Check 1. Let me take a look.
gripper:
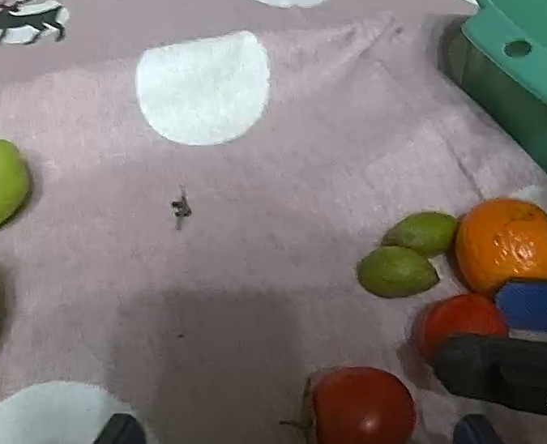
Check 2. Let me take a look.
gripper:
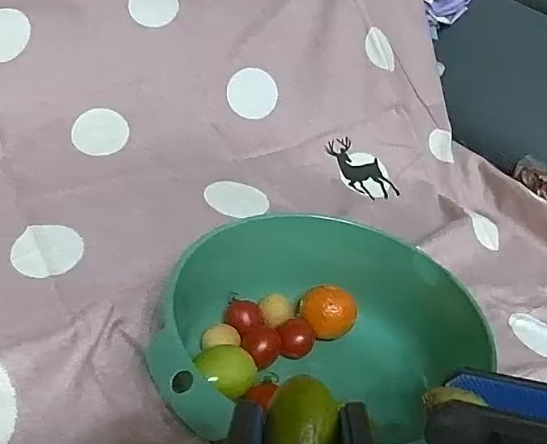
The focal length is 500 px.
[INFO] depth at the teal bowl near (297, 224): 14.6 inches
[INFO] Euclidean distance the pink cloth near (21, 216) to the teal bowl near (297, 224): 10.3 inches
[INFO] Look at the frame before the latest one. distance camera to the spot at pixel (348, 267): 7.5 inches
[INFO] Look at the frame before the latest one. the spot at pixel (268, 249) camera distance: 7.6 inches
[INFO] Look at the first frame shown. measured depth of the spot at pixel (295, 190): 8.4 inches
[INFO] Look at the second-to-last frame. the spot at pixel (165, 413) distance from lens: 5.7 inches
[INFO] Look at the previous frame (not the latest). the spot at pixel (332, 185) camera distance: 8.5 inches
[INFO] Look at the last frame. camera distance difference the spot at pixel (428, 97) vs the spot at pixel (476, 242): 6.0 inches
